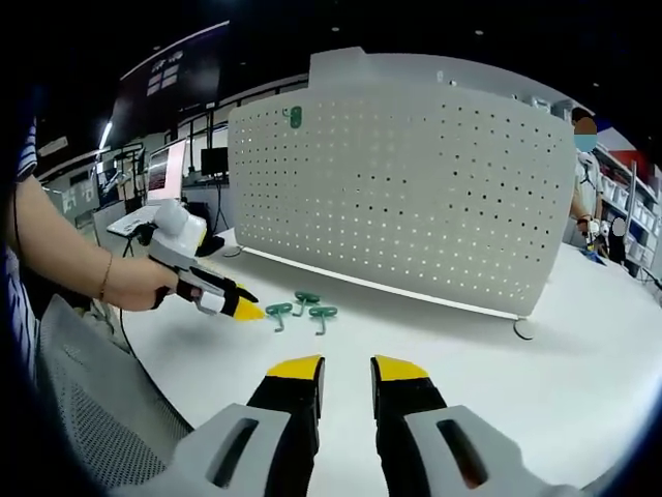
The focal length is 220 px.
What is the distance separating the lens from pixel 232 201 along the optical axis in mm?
503

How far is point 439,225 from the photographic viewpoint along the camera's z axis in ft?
1.063

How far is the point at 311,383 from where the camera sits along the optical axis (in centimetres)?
7.6

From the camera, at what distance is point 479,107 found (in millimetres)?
221

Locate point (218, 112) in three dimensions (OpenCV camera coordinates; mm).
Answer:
(-2865, -3239, 3609)

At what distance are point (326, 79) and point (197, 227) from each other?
10.480 ft

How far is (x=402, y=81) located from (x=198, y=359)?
1.673ft

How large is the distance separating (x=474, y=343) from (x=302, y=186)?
40.9cm

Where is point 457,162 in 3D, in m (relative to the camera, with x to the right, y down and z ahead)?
(0.169, -0.137, 0.273)

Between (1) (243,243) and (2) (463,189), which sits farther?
(1) (243,243)

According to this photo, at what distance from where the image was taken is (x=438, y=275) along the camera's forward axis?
358mm

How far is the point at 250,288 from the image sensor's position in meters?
0.399

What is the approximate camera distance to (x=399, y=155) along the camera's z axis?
1.007 feet

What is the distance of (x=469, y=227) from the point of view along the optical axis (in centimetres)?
30.3

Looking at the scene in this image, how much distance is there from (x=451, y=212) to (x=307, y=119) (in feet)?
0.971

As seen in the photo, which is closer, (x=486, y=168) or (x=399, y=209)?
(x=486, y=168)

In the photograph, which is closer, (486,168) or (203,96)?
(486,168)

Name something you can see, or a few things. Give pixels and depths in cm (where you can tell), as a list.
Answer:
- grey mesh chair (88, 399)
- hooks (303, 308): 35.0 cm
- person (582, 192)
